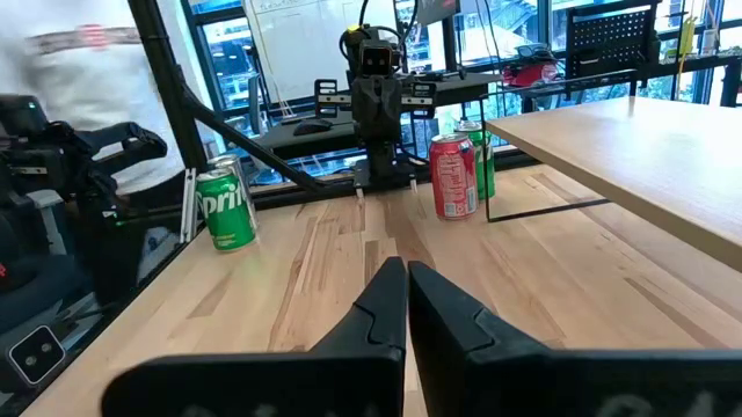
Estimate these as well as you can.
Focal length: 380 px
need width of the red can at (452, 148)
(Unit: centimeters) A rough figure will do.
6 centimeters

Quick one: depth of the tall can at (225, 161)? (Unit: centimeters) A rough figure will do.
61 centimeters

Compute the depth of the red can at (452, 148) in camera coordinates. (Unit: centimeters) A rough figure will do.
53 centimeters

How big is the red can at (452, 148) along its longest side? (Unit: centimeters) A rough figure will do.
13 centimeters

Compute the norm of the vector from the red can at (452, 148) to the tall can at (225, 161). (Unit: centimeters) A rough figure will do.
36 centimeters

